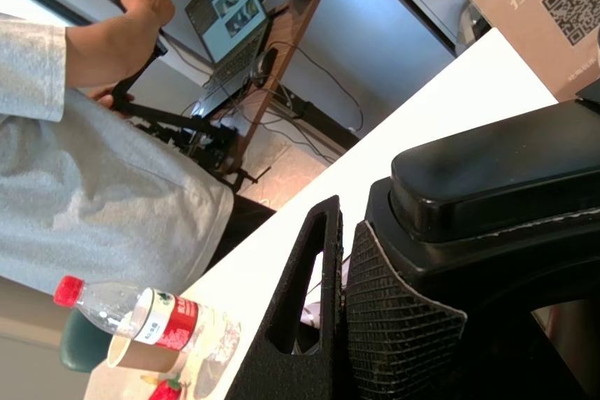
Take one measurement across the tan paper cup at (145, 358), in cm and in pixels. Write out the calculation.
Physical span ≈ 10.1 cm
Edges: (108, 349), (175, 366)
Apparent span = √((175 − 108)² + (366 − 349)²) = 69 px
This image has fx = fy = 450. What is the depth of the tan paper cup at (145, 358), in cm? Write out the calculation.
Distance from the camera = focal length × physical span ÷ apparent span = 450 × 10.1 ÷ 69 = 65.9 cm
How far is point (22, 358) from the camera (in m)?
1.834
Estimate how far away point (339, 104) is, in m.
1.782
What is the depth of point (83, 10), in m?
1.439
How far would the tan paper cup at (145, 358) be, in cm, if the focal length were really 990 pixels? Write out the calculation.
Distance from the camera = focal length × physical span ÷ apparent span = 990 × 10.1 ÷ 69 = 144.9 cm
